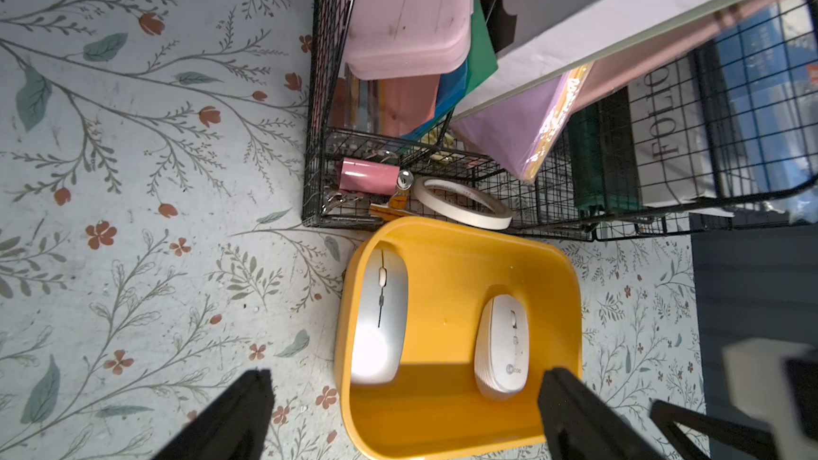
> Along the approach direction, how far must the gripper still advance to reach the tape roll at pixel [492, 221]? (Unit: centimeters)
16.6 cm
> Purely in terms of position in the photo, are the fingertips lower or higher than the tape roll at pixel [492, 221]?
lower
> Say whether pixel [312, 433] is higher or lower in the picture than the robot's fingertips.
lower
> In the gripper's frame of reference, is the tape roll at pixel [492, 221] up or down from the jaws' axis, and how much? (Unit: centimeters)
down 4.3 cm
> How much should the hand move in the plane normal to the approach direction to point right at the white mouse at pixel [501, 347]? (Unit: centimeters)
right 10.0 cm; down 17.4 cm
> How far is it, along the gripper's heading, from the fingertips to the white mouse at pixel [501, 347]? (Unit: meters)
0.159 m
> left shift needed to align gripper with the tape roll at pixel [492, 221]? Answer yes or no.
no
